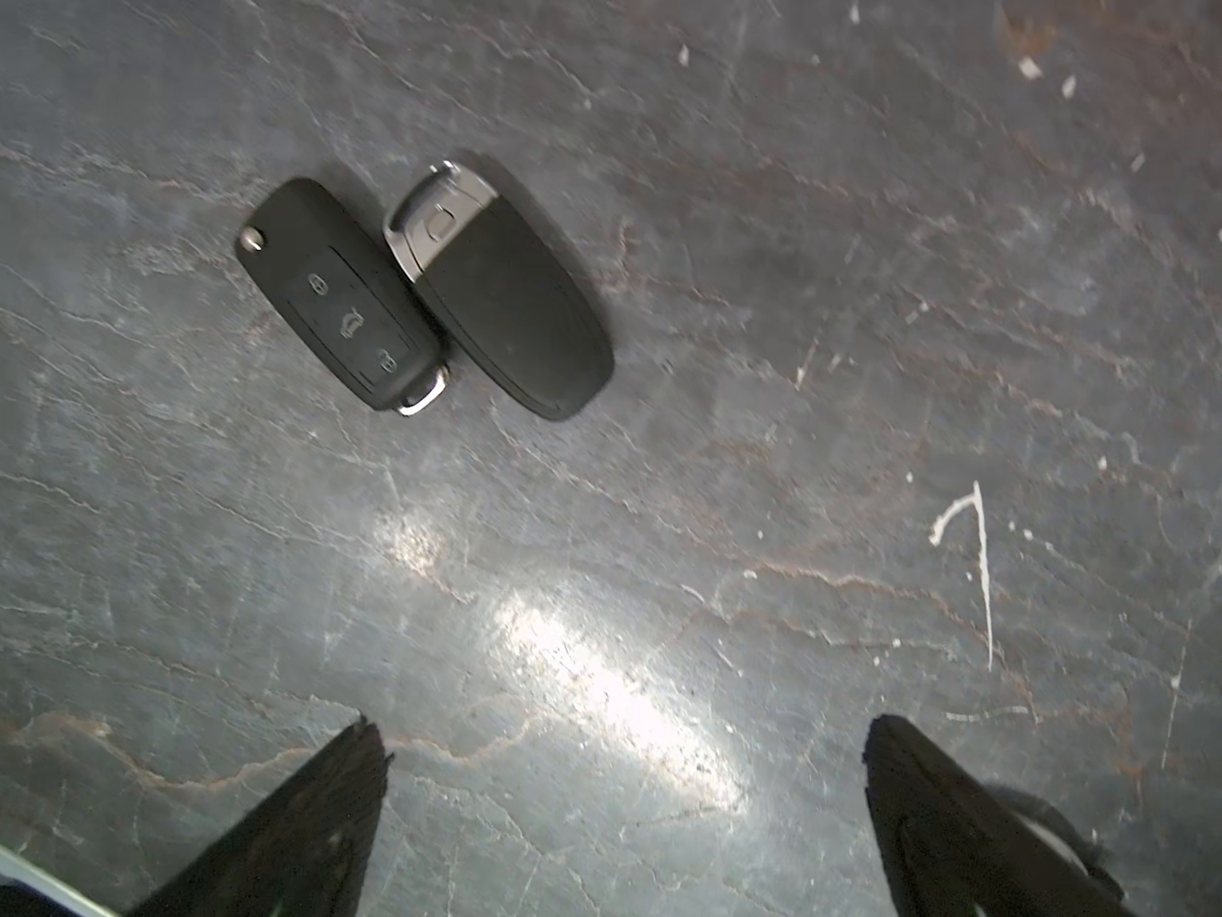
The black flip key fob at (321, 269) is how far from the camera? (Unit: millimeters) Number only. 154
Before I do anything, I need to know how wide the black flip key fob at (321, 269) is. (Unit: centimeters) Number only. 3.5
